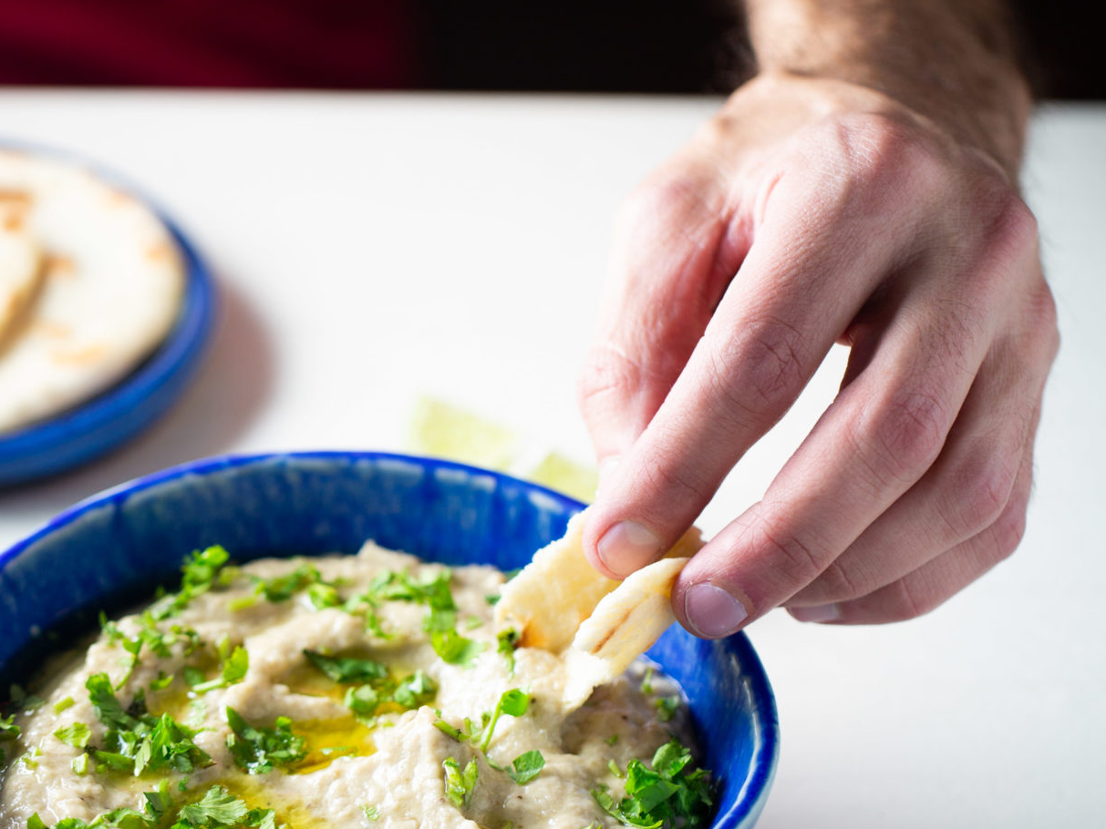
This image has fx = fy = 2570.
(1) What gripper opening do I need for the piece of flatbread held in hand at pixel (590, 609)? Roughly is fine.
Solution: Roughly 44 mm.
